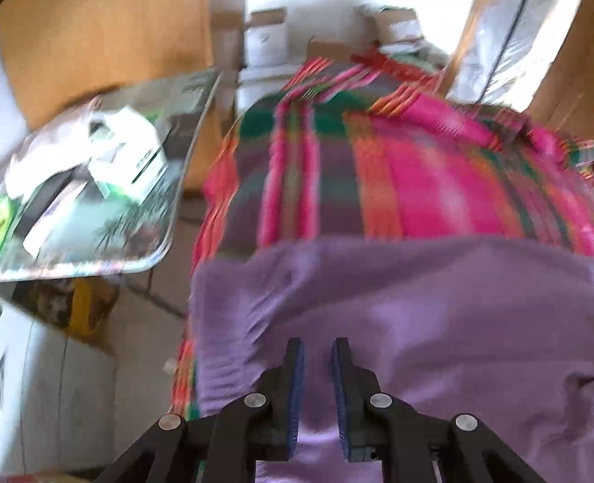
Let me know the depth of the point at (359, 67).
=> about 37.3 centimetres
Give me the range from the camera to the point at (282, 76).
=> about 100.9 centimetres
The point at (118, 320) is it farther from camera than the point at (236, 319)? Return a boolean.
=> true
How far away does the point at (193, 435) sit from the point where this was shot?
=> about 6.4 centimetres
